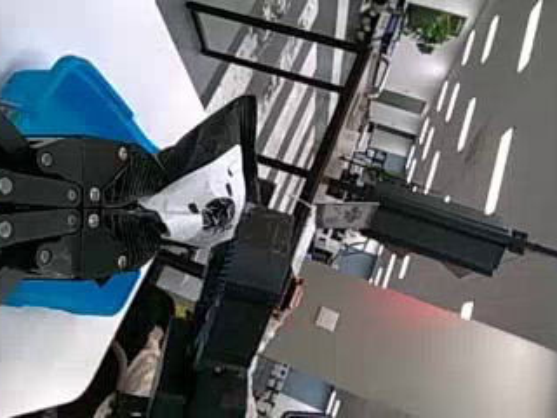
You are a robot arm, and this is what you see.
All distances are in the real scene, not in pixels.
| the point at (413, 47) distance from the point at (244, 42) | 7.44 metres |
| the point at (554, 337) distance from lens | 2.69 metres |
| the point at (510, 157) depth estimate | 4.66 metres |
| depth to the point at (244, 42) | 2.62 metres |
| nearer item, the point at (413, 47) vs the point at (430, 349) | the point at (430, 349) |
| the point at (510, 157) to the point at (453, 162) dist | 2.29 metres |
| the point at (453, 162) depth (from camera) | 6.92 metres |
